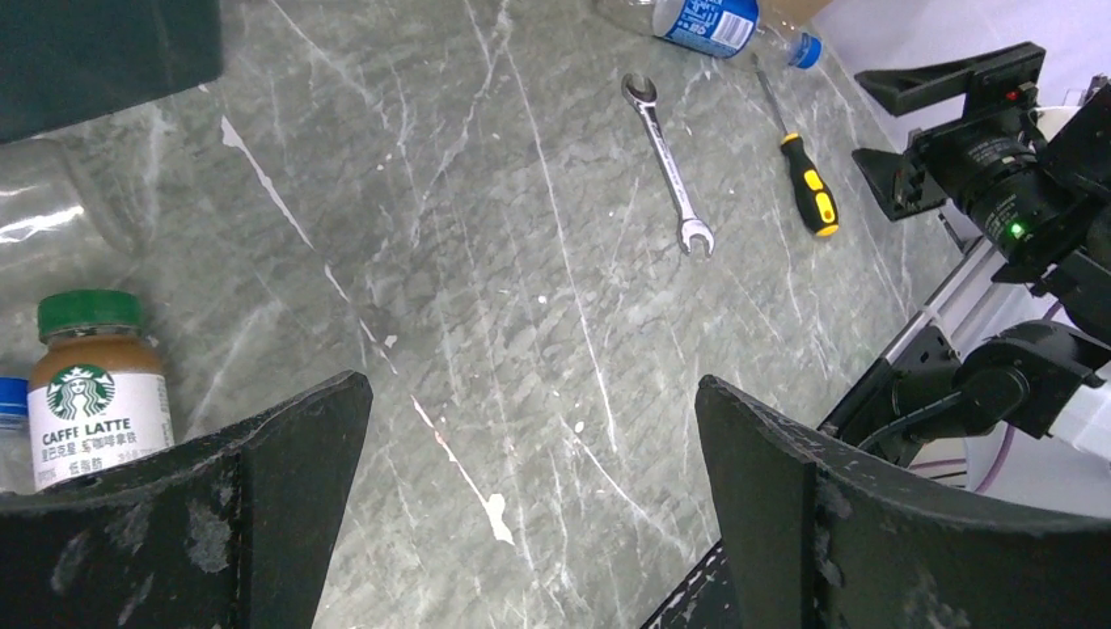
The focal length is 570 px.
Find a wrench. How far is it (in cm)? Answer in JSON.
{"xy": [638, 88], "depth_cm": 49.9}
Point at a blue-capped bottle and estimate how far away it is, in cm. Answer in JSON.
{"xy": [719, 26], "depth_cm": 50.0}
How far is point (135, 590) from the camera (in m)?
0.07
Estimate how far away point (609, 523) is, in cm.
39.1
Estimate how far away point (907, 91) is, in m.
0.44
